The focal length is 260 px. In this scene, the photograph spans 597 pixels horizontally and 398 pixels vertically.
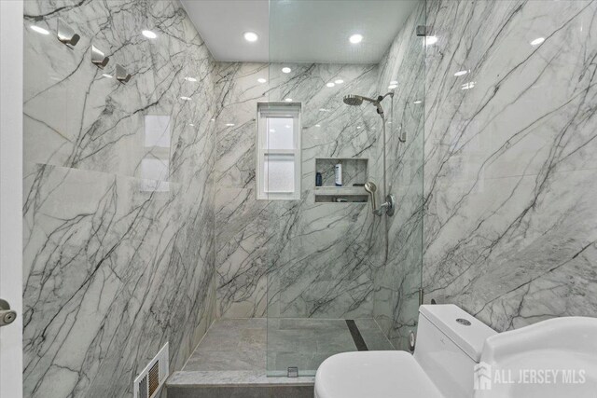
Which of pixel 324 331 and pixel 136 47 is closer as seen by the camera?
pixel 136 47

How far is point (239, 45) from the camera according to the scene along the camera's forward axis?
2420 mm

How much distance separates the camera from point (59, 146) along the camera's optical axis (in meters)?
0.86

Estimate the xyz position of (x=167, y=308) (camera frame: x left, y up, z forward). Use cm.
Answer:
(82, -69, 166)

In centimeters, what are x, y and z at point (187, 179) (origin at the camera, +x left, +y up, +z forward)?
(84, 15, 200)

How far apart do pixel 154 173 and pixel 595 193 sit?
5.89 feet

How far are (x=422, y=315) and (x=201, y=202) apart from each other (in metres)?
1.85

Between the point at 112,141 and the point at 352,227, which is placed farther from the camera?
the point at 352,227

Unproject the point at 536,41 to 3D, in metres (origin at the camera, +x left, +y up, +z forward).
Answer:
(-0.79, 0.52, 0.88)

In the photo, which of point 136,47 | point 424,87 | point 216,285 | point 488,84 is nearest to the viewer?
point 488,84

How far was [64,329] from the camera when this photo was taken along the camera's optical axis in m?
0.89

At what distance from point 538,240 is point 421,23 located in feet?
4.93

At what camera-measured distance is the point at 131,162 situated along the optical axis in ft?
4.17

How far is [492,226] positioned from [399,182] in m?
0.77

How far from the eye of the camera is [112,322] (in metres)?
1.13

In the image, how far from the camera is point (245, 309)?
2713 millimetres

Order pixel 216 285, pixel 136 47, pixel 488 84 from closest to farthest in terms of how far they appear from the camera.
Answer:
1. pixel 488 84
2. pixel 136 47
3. pixel 216 285

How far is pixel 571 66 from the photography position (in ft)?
2.53

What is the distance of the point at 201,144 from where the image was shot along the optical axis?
229 cm

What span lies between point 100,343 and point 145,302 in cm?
33

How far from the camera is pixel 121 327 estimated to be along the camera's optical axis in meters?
1.20

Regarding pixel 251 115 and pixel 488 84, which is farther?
pixel 251 115

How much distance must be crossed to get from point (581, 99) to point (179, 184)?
1.98m
